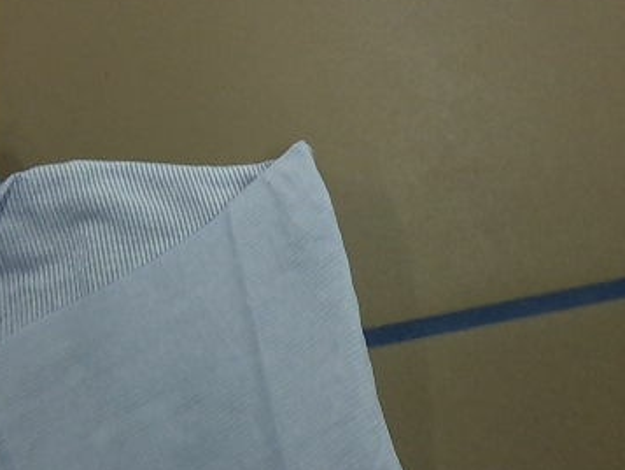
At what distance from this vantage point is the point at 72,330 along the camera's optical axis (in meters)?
0.397

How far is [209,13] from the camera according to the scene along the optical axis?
19.10 inches

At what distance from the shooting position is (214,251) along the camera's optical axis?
0.416 m

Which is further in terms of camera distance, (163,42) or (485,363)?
(163,42)

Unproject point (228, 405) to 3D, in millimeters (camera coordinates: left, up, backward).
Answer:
(39, -79, -378)

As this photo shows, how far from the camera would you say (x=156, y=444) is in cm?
36.6

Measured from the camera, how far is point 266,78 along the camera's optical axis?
18.17 inches

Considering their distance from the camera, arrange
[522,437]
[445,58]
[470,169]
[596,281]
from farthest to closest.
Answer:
[445,58]
[470,169]
[596,281]
[522,437]

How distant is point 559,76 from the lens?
450 mm

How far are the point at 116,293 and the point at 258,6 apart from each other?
0.643ft

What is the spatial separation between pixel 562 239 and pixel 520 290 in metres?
0.036

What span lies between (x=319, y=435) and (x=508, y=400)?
88 millimetres

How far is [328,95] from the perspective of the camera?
1.487 feet

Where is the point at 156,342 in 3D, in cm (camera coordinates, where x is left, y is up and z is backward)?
(7.5, -5.2, -39.5)

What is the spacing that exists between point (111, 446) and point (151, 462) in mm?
20

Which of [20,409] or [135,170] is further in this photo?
[135,170]

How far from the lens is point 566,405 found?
0.371 metres

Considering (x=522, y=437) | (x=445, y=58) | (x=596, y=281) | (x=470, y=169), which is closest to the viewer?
(x=522, y=437)

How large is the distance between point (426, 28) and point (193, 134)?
5.89 inches

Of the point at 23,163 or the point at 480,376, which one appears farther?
the point at 23,163

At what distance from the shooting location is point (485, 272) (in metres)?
0.402

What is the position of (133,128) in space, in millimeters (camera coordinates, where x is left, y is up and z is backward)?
(100, 60, -454)

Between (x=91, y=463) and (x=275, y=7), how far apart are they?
0.278m
